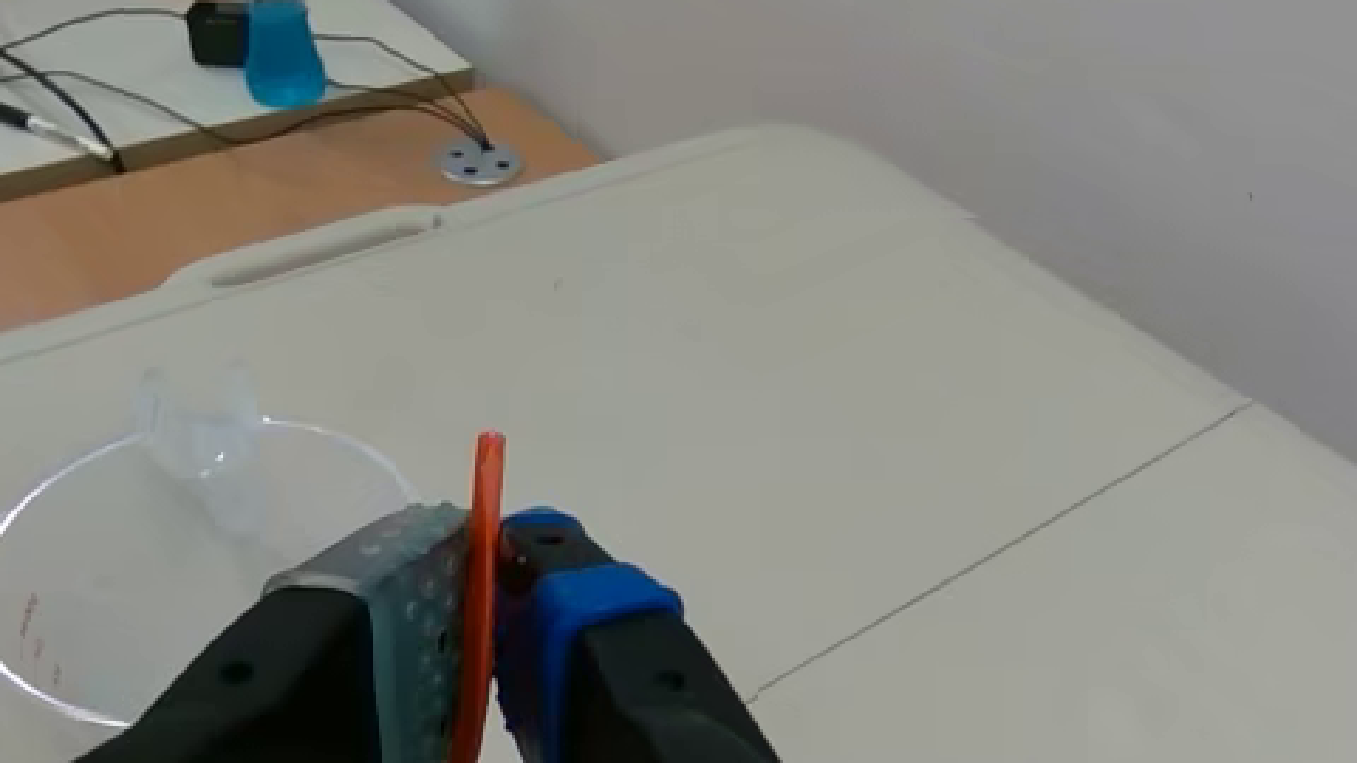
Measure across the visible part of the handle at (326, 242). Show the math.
Real size ≈ 12.3 cm
Edges: (171, 285), (439, 212)
Apparent size = √((439 - 171)² + (285 - 212)²) = 278 px
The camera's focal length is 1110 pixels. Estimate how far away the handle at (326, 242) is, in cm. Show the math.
Depth = focal length × real size / apparent size = 1110 × 12.3 / 278 = 49.1 cm
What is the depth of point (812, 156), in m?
0.554
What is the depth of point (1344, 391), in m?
0.545
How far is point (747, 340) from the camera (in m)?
0.448
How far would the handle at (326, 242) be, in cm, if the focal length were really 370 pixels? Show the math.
Depth = focal length × real size / apparent size = 370 × 12.3 / 278 = 16.4 cm
